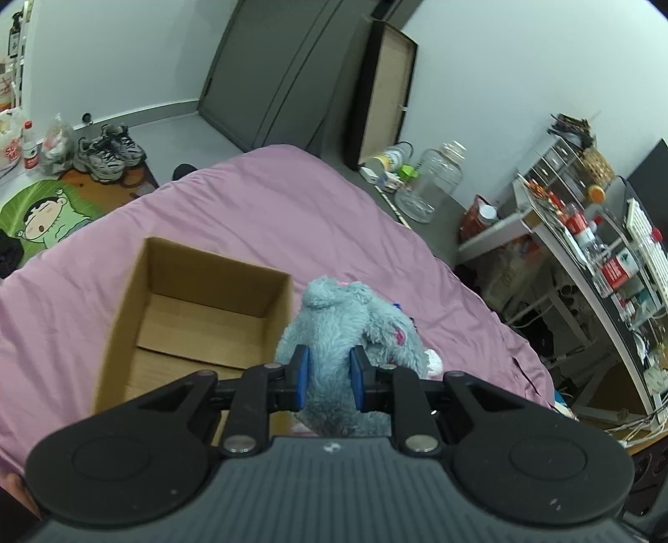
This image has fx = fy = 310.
Question: At what distance from the camera does the pink bed at pixel (x=259, y=209) appear in centimetres? Reply in plain English.
Answer: Around 48.9 cm.

Question: Estimate depth: the spot at (x=298, y=500). (Unit: centimetres) Reply in plain English.
Answer: It's 4.4 cm away.

Question: What's the length of the vector from the open cardboard box at pixel (x=125, y=301) to the grey-blue plush toy at pixel (x=355, y=330) in centimetres? Reply in plain English.
Answer: The distance is about 20.4 cm.

Question: Give the range difference of the open cardboard box at pixel (x=125, y=301) relative to the grey-blue plush toy at pixel (x=355, y=330). (Unit: centimetres) Reply in plain English.
Answer: The open cardboard box at pixel (x=125, y=301) is farther by 7.3 cm.

Question: How far away from the viewer does the spot at (x=192, y=134) sit in centimetres? Reply in plain English.
Answer: 130.0 cm or so.

Question: I'd like to know the distance between the pink bed at pixel (x=259, y=209) and the spot at (x=185, y=430). (Unit: centimetres) Reply in plain English.
Answer: Approximately 46.1 cm.

